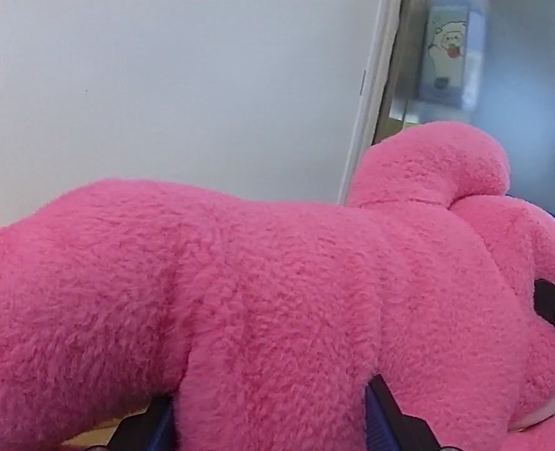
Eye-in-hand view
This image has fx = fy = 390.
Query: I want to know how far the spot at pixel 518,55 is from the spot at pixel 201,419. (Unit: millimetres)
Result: 1028 mm
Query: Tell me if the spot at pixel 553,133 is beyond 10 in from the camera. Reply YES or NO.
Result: YES
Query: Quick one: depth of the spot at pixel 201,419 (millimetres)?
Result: 92 mm
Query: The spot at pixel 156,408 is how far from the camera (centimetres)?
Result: 9.0 cm
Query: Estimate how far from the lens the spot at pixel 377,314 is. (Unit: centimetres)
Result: 12.4 cm
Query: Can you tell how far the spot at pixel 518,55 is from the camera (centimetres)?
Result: 75.9 cm
